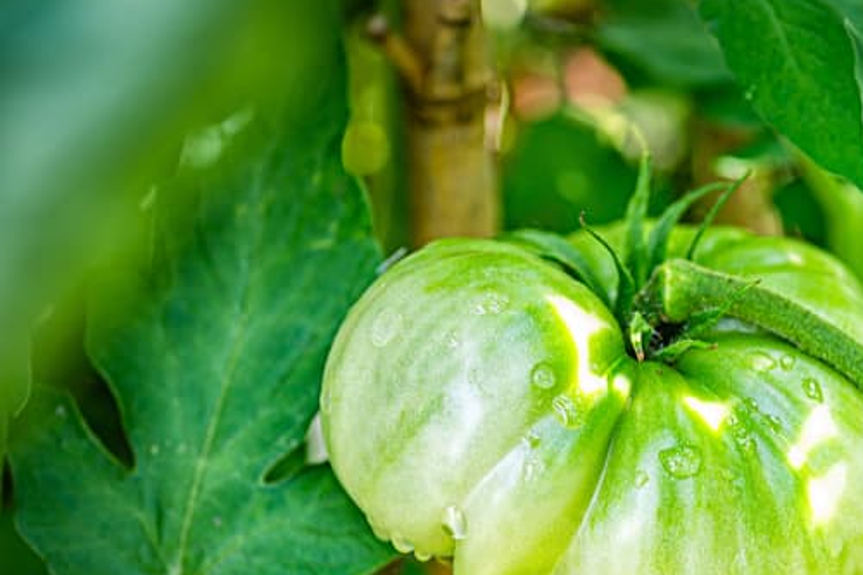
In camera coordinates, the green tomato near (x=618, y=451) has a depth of 12.2 inches.
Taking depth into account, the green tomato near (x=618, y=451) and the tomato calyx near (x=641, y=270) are 1.4 inches apart.
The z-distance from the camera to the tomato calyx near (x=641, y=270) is 13.1 inches.
